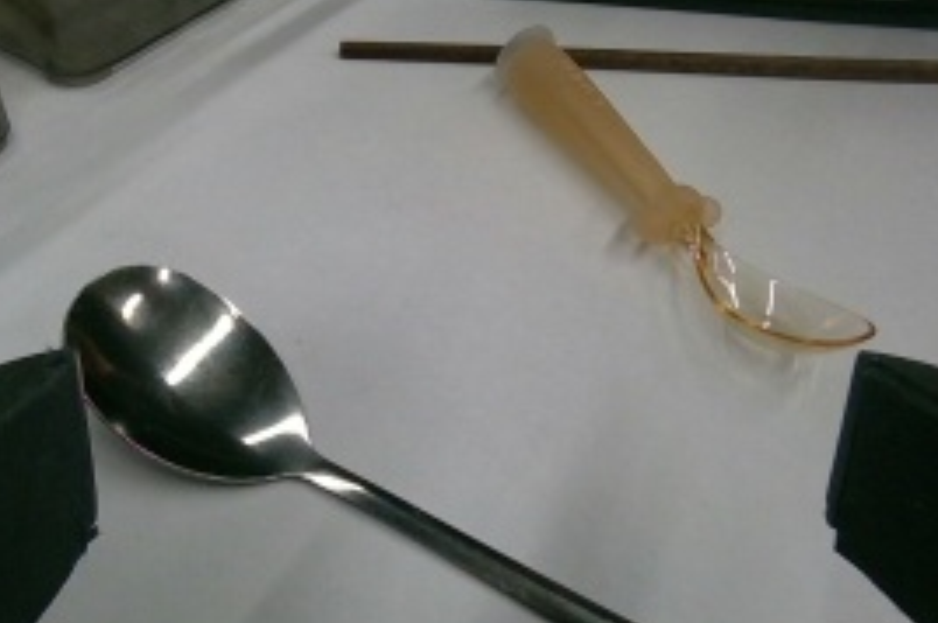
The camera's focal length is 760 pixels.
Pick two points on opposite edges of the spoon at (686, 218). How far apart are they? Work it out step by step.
Actual size ≈ 12.5 cm
Edges: (502, 50), (830, 349)
Size in the image = √((830 - 502)² + (349 - 50)²) = 444 px
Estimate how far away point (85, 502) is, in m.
0.083
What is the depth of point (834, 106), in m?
0.253
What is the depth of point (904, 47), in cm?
28.4
